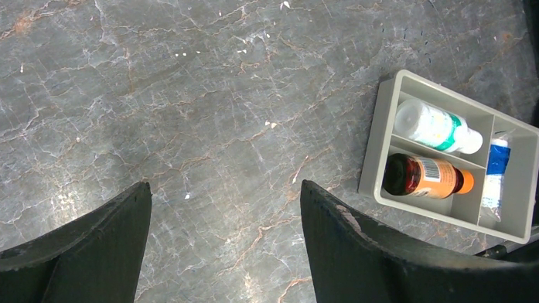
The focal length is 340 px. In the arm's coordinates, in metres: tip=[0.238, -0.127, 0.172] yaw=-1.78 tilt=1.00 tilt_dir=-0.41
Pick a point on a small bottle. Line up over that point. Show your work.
Small bottle: at (420, 176)
Going straight down, the gripper lands at: (173, 181)
Error right in the image: about 0.242 m
Error up in the image: about 0.001 m
Image right, in the arm's axes = (cos(yaw), sin(yaw)) = (cos(-1.78), sin(-1.78)) = (-0.208, -0.978)
Image up, in the arm's axes = (-sin(yaw), cos(yaw)) = (0.978, -0.208)
Move = error right * image right + error up * image up = 0.242 * (-0.208, -0.978) + 0.001 * (0.978, -0.208) = (-0.049, -0.237) m
Goal = tip + move = (0.238, -0.127) + (-0.049, -0.237) = (0.189, -0.364) m
Length of the move = sqrt((-0.049)^2 + (-0.237)^2) = 0.242 m
Lined up before the move (within 0.02 m)? 0.242 >= 0.02, so no
